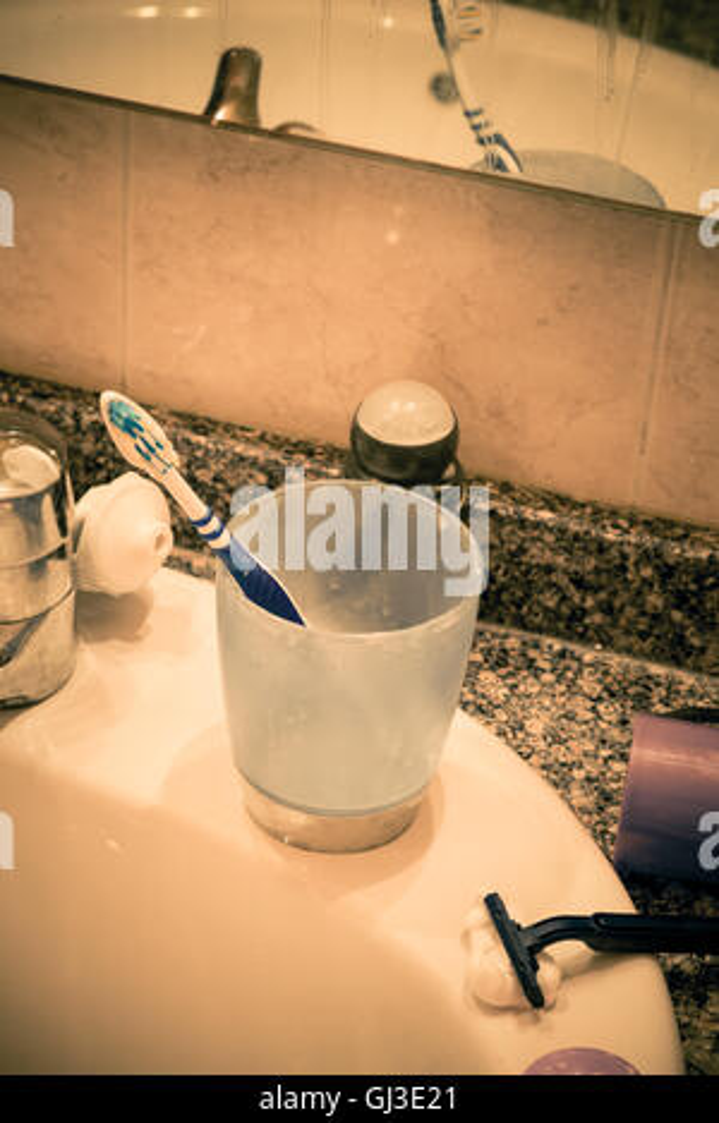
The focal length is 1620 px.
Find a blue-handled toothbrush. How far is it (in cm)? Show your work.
Pixel: (202, 518)
Edges: (104, 393), (295, 623)
Span in the image = sqrt((295 - 104)^2 + (623 - 393)^2) = 299 px
Physical span ≈ 8.7 cm
Distance from the camera = focal length * physical span / span in the image = 1620 * 8.7 / 299 = 47.1 cm
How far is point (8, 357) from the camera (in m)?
0.67
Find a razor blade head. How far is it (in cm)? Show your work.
Pixel: (516, 949)
Edges: (490, 894), (540, 1009)
Span in the image = sqrt((540 - 490)^2 + (1009 - 894)^2) = 125 px
Physical span ≈ 3.6 cm
Distance from the camera = focal length * physical span / span in the image = 1620 * 3.6 / 125 = 46.7 cm
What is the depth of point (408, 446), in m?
0.57
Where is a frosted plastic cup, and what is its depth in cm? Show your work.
Pixel: (346, 659)
Edges: (322, 846), (370, 482)
Span in the image = sqrt((370 - 322)^2 + (846 - 482)^2) = 367 px
Physical span ≈ 10.8 cm
Distance from the camera = focal length * physical span / span in the image = 1620 * 10.8 / 367 = 47.7 cm
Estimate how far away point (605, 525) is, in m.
0.60
